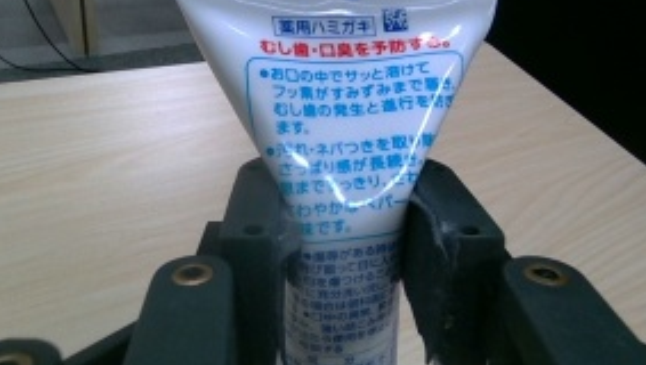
Subtracting the depth of the surface at (233, 256) from that of the surface at (108, 320) gives 18.0 cm.
The distance between the lens and the surface at (418, 199) is 8.8 cm.
Comparing the surface at (76, 281) and the surface at (439, 17), the more distant object is the surface at (76, 281).
The distance from the camera to the surface at (140, 14) comes out to 144.4 cm.
The surface at (208, 44) appears at a camera distance of 8.3 cm.
